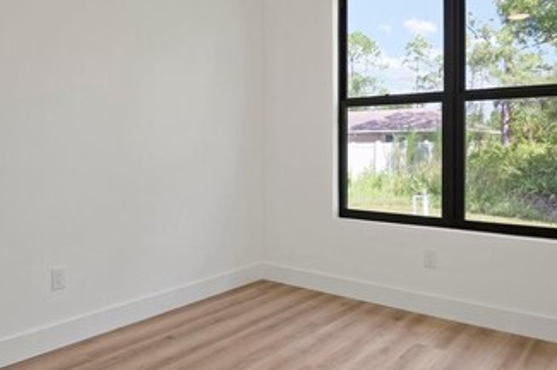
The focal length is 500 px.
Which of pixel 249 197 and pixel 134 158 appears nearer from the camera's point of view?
pixel 134 158

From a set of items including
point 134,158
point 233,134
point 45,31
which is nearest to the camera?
point 45,31

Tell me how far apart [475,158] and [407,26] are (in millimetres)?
1079

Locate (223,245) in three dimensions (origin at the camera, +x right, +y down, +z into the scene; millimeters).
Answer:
(-433, 462, 3956)

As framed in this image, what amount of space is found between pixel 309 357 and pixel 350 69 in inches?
86.8

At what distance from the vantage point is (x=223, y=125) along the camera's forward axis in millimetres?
3893

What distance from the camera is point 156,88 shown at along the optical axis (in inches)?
131

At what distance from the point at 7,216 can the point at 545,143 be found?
3.10 m

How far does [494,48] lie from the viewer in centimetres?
319

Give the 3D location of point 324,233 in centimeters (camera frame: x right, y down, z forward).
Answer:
(36, 37, 396)

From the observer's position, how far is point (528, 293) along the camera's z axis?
10.1 ft

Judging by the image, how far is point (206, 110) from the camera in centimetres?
373

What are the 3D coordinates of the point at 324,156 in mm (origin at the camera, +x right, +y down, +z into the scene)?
(361, -235, 3925)

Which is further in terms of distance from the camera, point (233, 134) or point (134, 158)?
point (233, 134)

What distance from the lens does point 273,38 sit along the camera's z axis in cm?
416

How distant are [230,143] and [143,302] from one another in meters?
1.37

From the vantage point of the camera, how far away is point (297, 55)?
402cm

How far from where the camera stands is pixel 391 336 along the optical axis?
3063mm

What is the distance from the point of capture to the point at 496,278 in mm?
3190

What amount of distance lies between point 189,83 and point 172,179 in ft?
2.32

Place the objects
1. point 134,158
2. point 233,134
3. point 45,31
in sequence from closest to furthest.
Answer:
point 45,31, point 134,158, point 233,134

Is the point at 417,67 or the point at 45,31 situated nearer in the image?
the point at 45,31

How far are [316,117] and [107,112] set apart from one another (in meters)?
1.64
